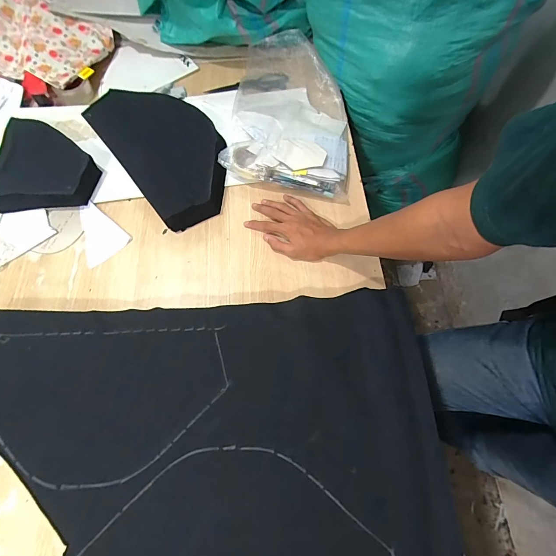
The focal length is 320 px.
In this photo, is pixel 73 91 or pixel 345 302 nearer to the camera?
pixel 345 302

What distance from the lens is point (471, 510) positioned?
1.222 m

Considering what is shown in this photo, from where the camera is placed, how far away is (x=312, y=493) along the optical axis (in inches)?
18.46

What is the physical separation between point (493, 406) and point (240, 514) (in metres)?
0.479

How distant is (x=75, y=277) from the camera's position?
0.643m

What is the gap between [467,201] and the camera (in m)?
0.350

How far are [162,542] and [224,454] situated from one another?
0.133 m

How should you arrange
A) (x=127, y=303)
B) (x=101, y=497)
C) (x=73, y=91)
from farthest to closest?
1. (x=73, y=91)
2. (x=127, y=303)
3. (x=101, y=497)

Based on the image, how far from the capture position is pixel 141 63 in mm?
915

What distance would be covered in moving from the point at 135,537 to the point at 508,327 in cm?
68.6

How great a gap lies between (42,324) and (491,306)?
4.496 ft

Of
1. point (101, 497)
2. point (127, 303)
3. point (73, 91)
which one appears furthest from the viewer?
point (73, 91)

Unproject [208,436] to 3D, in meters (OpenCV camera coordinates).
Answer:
(-0.105, 0.237, 0.492)

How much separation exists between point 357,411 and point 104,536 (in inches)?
15.37

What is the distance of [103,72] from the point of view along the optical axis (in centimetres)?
88.4

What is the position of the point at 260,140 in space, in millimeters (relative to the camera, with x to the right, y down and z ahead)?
(-43, -327, 746)

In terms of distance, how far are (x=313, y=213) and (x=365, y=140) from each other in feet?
1.414

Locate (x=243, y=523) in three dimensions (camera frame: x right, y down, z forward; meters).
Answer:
(-0.049, 0.338, 0.462)

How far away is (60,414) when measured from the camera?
0.494 meters

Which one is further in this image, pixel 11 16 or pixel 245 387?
pixel 11 16

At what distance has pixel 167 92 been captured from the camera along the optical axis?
82.2 cm

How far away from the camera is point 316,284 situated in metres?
0.640
